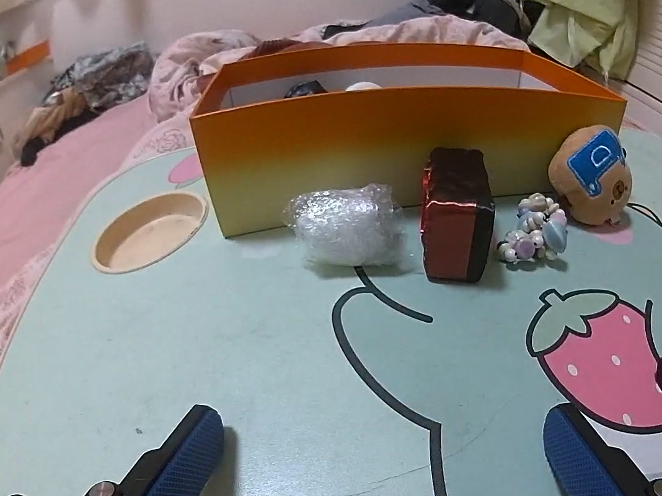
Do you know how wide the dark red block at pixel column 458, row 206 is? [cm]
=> 3 centimetres
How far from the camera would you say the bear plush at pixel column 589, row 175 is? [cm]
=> 17 centimetres
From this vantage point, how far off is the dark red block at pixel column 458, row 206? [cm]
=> 13 centimetres
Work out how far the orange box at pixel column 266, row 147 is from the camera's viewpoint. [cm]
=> 15 centimetres
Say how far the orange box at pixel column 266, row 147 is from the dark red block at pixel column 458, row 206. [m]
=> 0.09 metres
